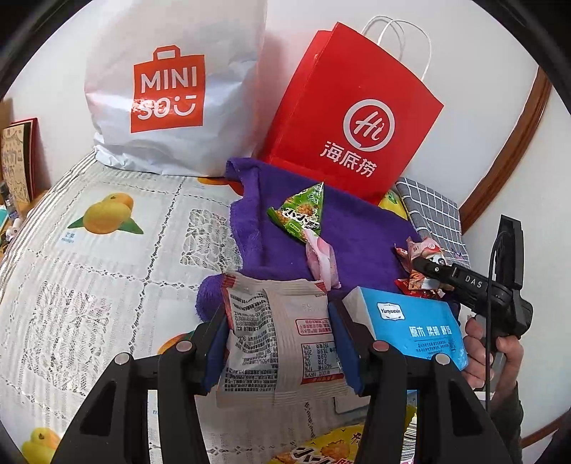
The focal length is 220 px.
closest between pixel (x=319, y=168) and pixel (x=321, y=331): pixel (x=321, y=331)
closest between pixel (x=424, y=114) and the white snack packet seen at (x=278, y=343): white snack packet seen at (x=278, y=343)
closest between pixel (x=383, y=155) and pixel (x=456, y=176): pixel (x=383, y=155)
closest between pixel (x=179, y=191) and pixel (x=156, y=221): pixel (x=156, y=221)
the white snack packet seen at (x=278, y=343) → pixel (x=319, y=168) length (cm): 28.4
